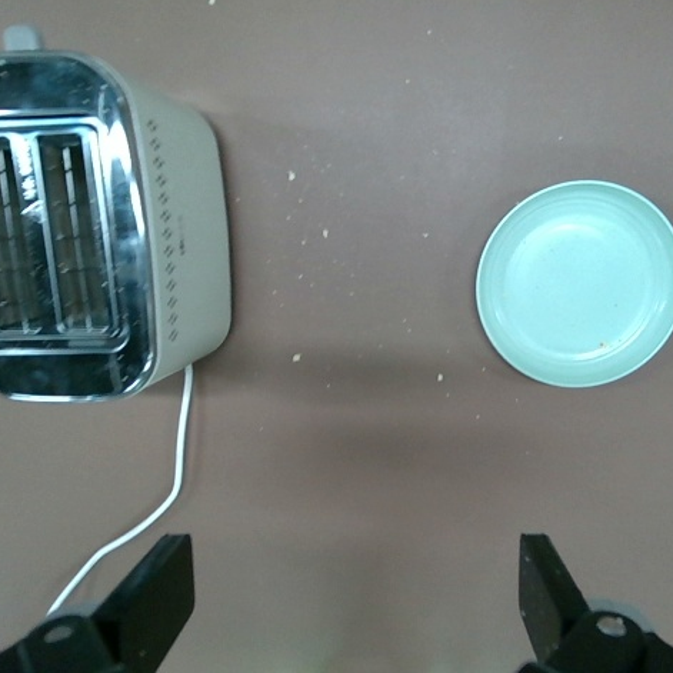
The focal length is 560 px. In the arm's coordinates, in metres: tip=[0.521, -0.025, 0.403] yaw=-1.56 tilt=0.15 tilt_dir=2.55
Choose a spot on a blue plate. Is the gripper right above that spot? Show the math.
Blue plate: pixel (580, 272)
Where the gripper would land: (416, 313)
Gap right in the picture ≈ 0.160 m
Gap up in the picture ≈ 0.040 m
Picture right, in the arm's axes = (cos(yaw), sin(yaw)) = (cos(-1.56), sin(-1.56)) = (0.011, -1.000)
Picture up, in the arm's axes = (-sin(yaw), cos(yaw)) = (1.000, 0.011)
Move = gap right · picture right + gap up · picture up = 0.160 · (0.011, -1.000) + 0.040 · (1.000, 0.011) = (0.042, -0.160) m
New position = tip + move = (0.521, -0.025) + (0.042, -0.160) = (0.563, -0.185) m
Length of the move = √(0.042² + (-0.160)²) = 0.165 m
Lined up (within 0.02 m)? 0.165 ≥ 0.02, so no
